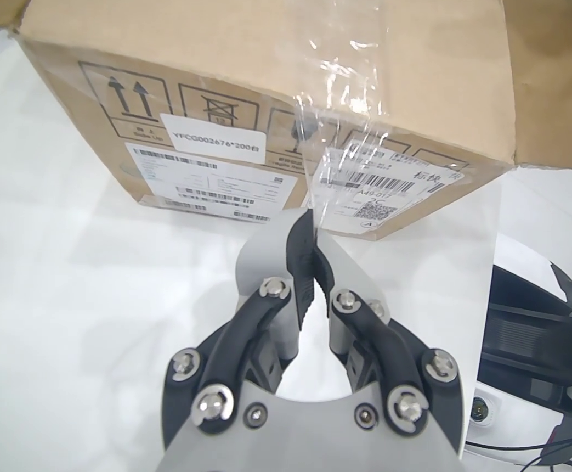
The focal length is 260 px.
[request] How far does pixel x=571, y=96 sit from the white table @ x=53, y=325? A rough figure will do.
[reply] Just about 382 mm.
[request] Which is the more faraway one, pixel x=247, y=206 or pixel x=417, y=18?
[reply] The more distant is pixel x=247, y=206.
[request] Calculate the distance from pixel x=417, y=18 to pixel x=208, y=299. A rough figure will do.
[reply] My estimate is 247 mm.
[request] Less than 100 mm between the lens and pixel x=90, y=397?
[reply] No
[request] between the white table @ x=53, y=325 and pixel x=571, y=96 which is further from camera
[reply] The white table @ x=53, y=325, I'd say.
